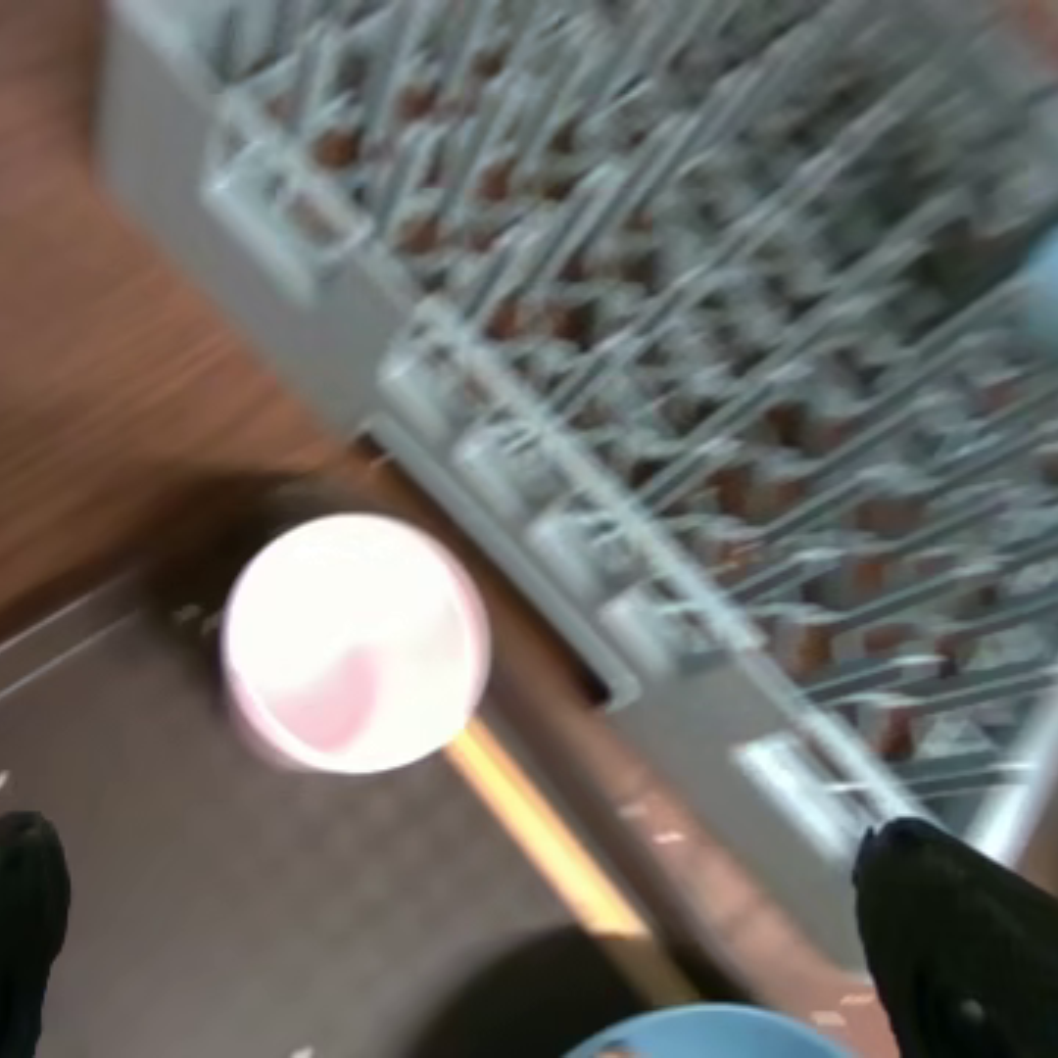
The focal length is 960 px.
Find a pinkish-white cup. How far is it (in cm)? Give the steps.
Position in the image: (357, 630)
Edge pixels: (221, 643), (489, 643)
Size in the image = 489 - 221 = 268 px
Real size ≈ 8.0 cm
Distance from the camera = focal length · real size / size in the image = 960 · 8.0 / 268 = 28.7 cm
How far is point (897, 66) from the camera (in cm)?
58.1
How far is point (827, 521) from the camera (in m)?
0.454
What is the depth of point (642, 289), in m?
0.467
